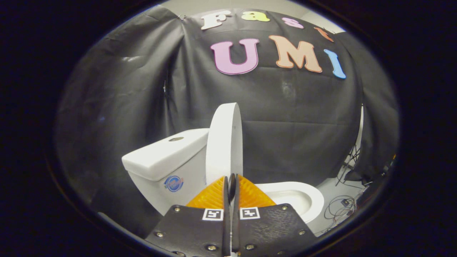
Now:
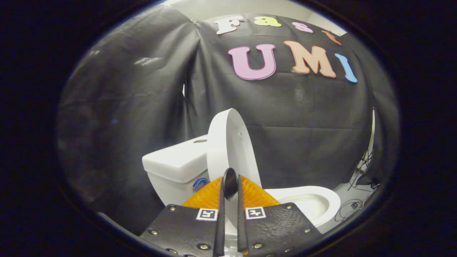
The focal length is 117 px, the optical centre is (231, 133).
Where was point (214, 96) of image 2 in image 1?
[195, 92]
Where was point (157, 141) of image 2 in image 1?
[138, 139]
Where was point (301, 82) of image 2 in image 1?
[284, 76]
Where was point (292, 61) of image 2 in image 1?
[276, 55]
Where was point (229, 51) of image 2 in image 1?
[211, 46]
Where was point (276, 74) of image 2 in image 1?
[259, 68]
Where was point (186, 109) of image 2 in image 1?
[167, 105]
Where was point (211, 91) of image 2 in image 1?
[192, 86]
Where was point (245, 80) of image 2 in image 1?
[226, 74]
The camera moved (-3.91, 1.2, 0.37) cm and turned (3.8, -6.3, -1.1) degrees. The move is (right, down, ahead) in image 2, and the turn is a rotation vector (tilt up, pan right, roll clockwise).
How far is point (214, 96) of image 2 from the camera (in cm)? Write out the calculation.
Same point in image 1: (195, 92)
Lens distortion: too large to triangulate
Estimated depth ≈ 70.6 cm
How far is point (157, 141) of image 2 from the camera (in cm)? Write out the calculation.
Same point in image 1: (138, 139)
Lens distortion: too large to triangulate
Estimated depth ≈ 44.0 cm
